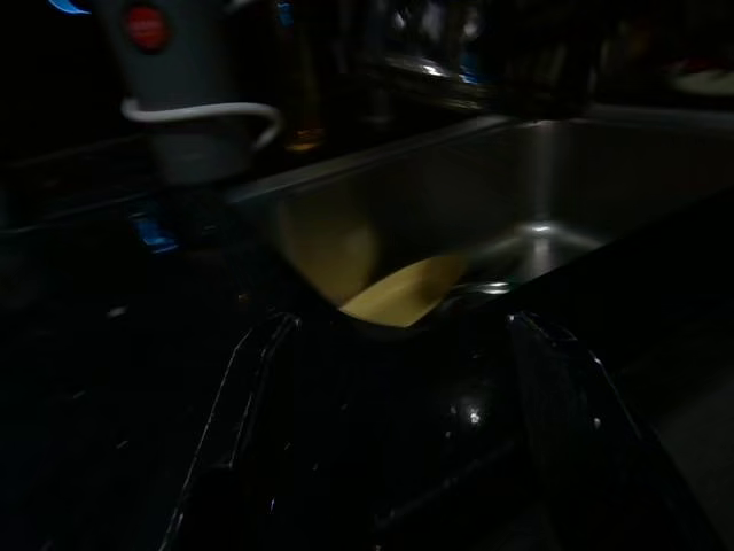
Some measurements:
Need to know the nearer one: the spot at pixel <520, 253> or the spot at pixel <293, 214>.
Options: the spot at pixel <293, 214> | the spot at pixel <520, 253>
the spot at pixel <293, 214>
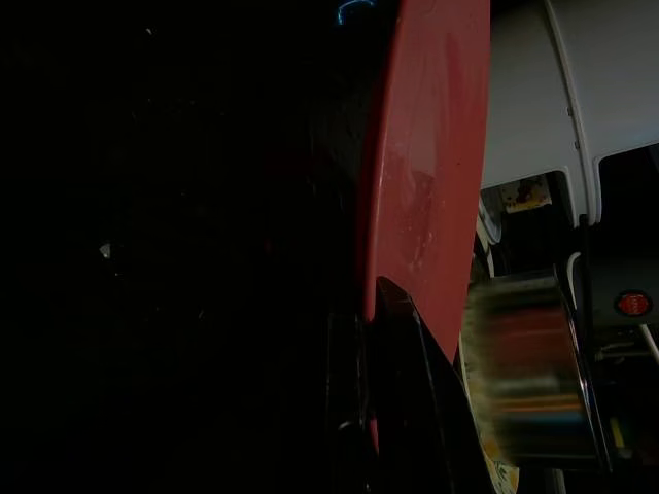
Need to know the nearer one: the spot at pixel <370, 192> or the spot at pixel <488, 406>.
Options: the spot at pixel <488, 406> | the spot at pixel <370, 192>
the spot at pixel <370, 192>
